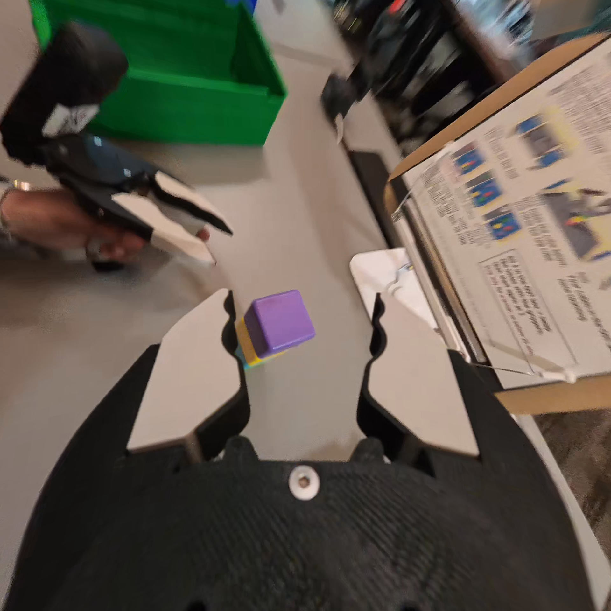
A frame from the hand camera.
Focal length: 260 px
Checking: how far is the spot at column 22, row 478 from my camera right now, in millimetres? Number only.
229
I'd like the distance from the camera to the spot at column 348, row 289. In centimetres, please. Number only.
45
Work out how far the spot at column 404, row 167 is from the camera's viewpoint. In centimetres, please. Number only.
34
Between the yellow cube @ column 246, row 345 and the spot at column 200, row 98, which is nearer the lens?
yellow cube @ column 246, row 345
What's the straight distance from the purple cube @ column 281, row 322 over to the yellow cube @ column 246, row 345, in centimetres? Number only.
6
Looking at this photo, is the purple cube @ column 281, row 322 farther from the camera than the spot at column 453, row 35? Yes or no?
No
